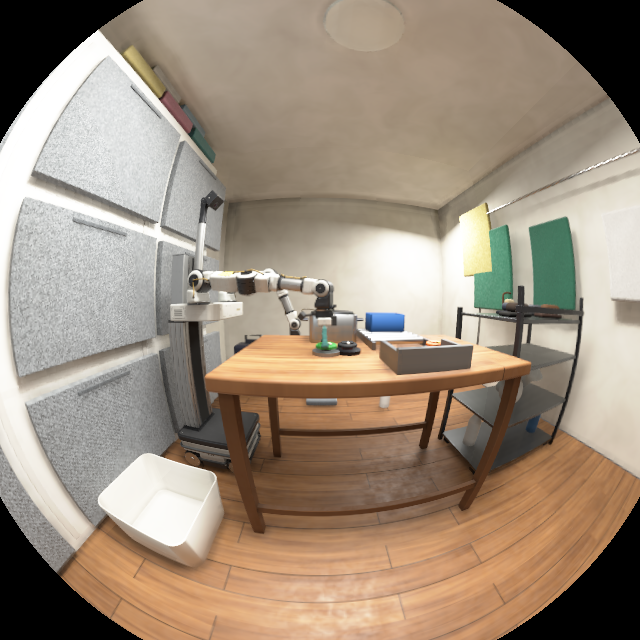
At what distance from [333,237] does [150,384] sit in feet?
9.87

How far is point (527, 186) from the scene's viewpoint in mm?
1203

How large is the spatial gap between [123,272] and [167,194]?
666 millimetres

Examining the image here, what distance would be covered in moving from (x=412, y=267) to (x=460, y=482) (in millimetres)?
3077

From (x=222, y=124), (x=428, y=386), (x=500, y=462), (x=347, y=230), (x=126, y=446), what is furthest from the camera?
(x=347, y=230)

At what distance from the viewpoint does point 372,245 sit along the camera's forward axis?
322.1cm

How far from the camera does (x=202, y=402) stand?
1.15 m

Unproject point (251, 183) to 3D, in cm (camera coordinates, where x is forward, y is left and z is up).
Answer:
(256.3, 95.5, 190.2)

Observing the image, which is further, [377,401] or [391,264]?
[391,264]

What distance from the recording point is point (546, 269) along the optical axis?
1102mm

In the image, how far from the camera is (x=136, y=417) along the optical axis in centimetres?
82.2

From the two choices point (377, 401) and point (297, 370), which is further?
point (377, 401)

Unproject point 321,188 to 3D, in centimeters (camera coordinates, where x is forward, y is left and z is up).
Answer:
(282.6, -2.2, 192.0)

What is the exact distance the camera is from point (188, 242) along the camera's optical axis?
1468 mm

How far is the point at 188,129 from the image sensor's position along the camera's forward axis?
109.0 cm

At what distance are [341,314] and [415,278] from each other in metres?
2.77

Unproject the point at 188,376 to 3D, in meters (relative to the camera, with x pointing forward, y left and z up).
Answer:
(1.027, 0.717, -0.308)

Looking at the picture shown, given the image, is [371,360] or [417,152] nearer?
[371,360]

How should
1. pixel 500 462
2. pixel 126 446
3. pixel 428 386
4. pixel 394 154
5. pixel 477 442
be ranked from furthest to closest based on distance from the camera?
pixel 394 154, pixel 477 442, pixel 500 462, pixel 126 446, pixel 428 386

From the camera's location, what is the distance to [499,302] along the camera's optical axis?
1768mm

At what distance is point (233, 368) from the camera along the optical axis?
1.969 feet

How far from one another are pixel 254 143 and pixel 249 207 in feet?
5.00

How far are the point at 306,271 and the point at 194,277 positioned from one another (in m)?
2.48
